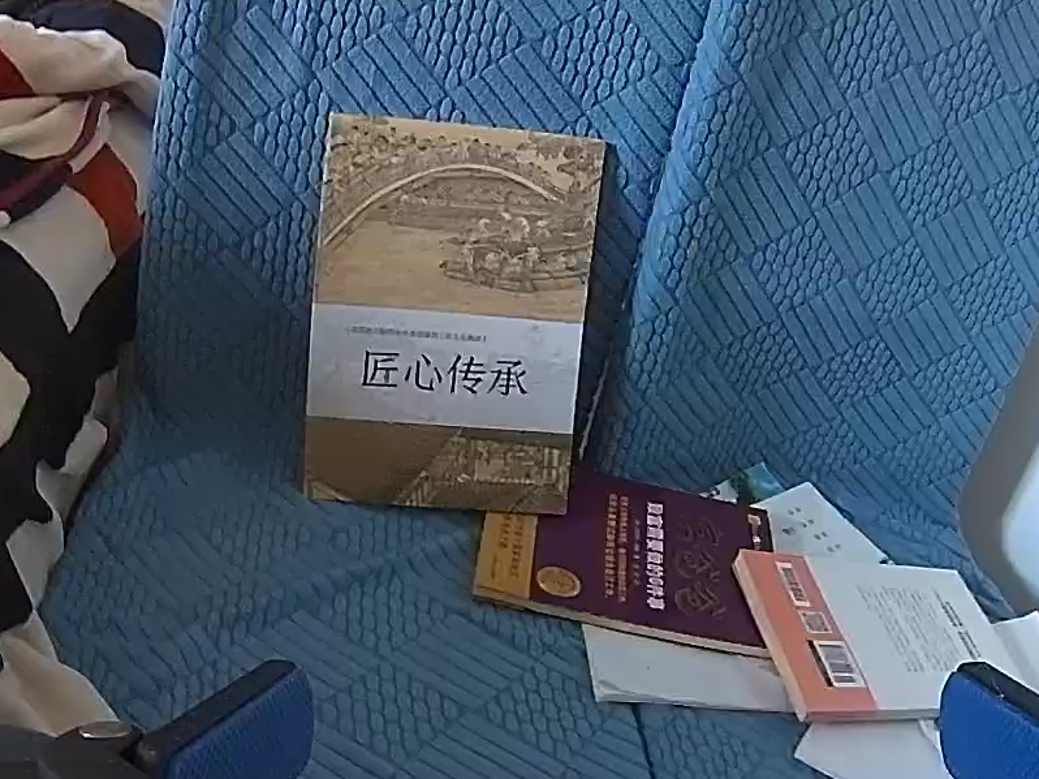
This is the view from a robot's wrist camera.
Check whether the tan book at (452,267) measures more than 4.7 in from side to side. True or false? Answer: True
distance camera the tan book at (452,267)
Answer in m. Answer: 0.661 m
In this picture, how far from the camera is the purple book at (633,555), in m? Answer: 0.703 m
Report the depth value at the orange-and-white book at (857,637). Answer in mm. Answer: 693 mm
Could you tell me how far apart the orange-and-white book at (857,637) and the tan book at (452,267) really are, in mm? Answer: 393 mm
